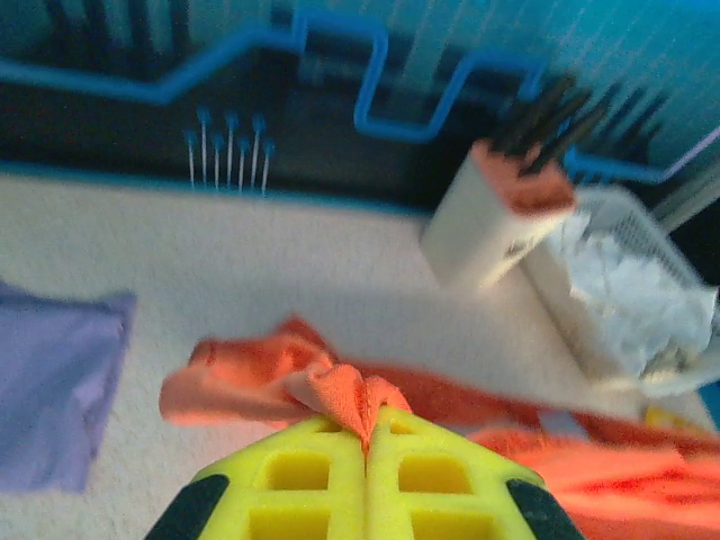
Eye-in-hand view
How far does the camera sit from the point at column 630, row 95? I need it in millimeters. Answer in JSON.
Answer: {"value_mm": 635}
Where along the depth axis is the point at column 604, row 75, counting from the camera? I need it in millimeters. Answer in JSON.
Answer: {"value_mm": 604}
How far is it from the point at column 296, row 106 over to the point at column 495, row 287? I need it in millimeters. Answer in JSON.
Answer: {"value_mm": 429}
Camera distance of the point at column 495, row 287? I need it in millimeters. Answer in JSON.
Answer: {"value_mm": 739}
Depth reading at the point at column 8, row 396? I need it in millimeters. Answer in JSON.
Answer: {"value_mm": 436}
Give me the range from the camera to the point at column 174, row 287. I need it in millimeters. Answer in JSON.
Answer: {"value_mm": 581}
